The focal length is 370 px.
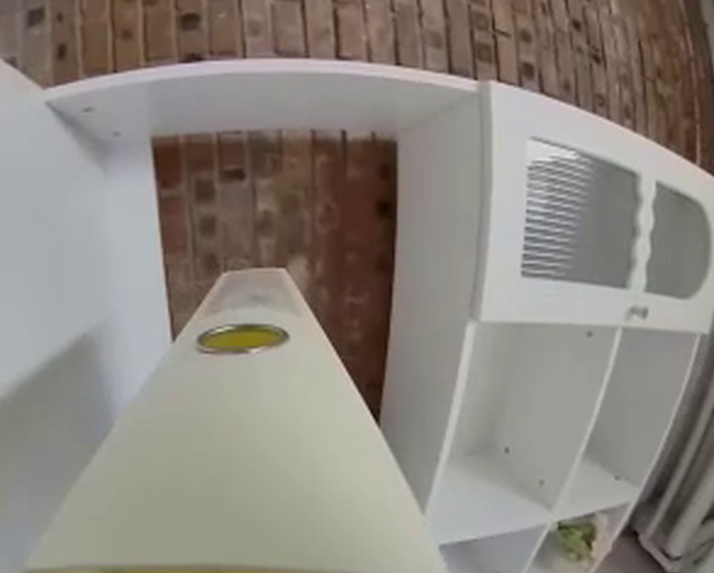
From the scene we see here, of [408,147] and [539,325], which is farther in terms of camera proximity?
[539,325]

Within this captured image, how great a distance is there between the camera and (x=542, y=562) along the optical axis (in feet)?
2.88

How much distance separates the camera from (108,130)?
0.49 m

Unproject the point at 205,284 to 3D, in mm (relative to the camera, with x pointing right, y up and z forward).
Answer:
(-294, 15, 710)

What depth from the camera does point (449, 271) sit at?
59.1 centimetres

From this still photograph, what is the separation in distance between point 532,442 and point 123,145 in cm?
99.9

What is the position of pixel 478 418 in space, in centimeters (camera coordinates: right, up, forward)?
(30.7, -29.9, 89.1)

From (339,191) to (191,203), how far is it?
11.40 inches

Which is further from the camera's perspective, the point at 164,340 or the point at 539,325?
the point at 539,325

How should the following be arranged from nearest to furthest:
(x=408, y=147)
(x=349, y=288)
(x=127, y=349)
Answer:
(x=127, y=349), (x=408, y=147), (x=349, y=288)

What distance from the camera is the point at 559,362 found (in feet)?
2.51

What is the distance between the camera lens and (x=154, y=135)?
57.0cm

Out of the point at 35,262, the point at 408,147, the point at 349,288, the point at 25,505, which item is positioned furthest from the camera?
the point at 349,288

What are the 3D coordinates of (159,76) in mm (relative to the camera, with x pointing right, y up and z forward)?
(-195, 247, 372)

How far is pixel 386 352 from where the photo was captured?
2.816 ft

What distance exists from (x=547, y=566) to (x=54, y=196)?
136.2 centimetres

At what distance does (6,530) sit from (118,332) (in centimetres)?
39.9

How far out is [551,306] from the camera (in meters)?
0.56

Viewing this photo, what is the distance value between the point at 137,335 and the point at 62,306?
0.26 metres

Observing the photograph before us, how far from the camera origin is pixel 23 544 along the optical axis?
182mm

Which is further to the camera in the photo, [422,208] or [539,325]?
[539,325]

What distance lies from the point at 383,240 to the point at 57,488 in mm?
729

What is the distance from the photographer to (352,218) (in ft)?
2.59
